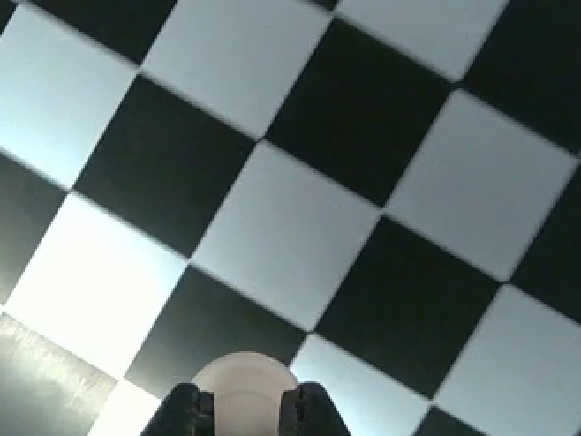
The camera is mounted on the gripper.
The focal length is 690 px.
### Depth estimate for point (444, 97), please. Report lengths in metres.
0.154 m.

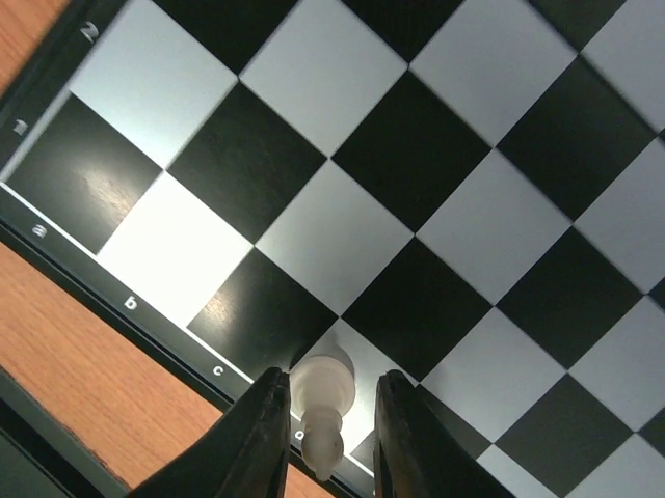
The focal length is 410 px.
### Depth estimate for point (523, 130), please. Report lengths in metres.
0.108 m.

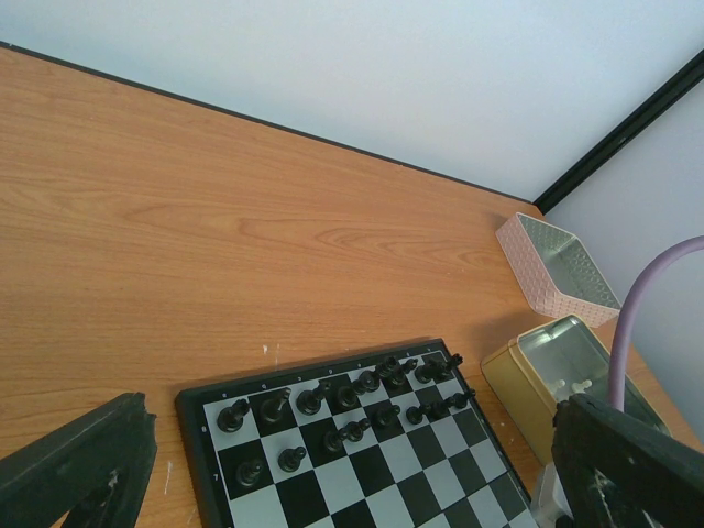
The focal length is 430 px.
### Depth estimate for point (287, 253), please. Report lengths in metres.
0.452 m.

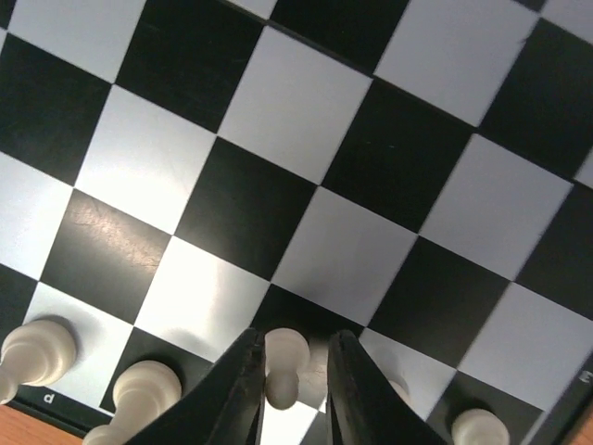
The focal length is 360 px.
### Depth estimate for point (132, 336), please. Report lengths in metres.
0.111 m.

